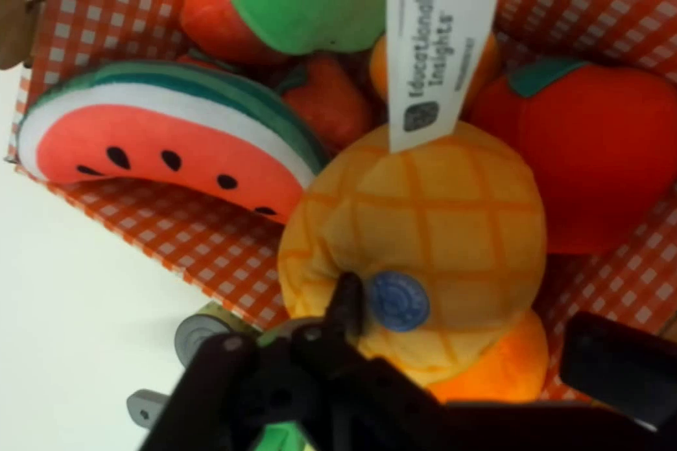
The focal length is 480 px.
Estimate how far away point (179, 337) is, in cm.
26.5
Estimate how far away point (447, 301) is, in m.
0.15
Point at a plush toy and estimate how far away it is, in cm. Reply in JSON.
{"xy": [166, 122], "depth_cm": 17.8}
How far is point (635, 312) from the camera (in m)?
0.18
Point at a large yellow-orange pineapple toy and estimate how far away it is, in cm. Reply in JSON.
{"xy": [417, 218], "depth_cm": 14.9}
